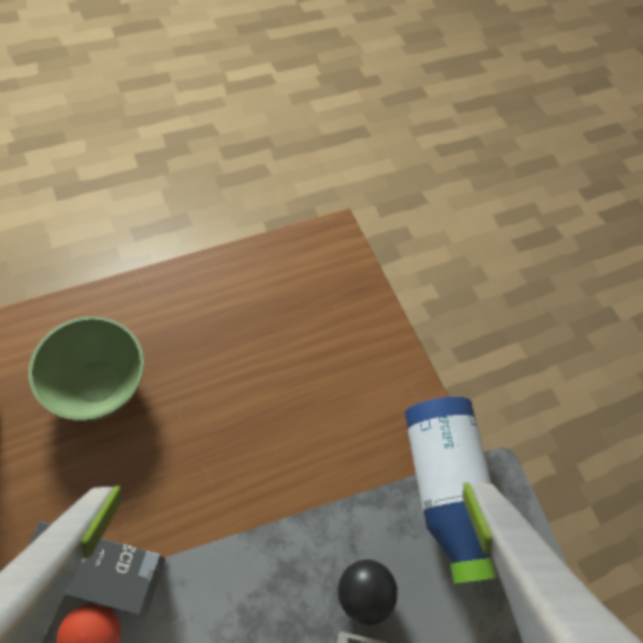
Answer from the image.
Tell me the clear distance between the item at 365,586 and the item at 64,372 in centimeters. 20.2 centimeters
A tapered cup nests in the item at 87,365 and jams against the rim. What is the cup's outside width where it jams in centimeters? 7.9 centimeters
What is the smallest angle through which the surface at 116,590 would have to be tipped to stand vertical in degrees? 90°
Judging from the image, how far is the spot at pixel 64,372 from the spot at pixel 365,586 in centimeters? 28.3 centimeters
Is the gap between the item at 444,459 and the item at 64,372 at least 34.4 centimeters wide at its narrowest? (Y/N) N
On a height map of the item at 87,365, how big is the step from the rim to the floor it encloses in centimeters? 3.5 centimeters
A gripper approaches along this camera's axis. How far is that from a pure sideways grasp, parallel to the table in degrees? 63°
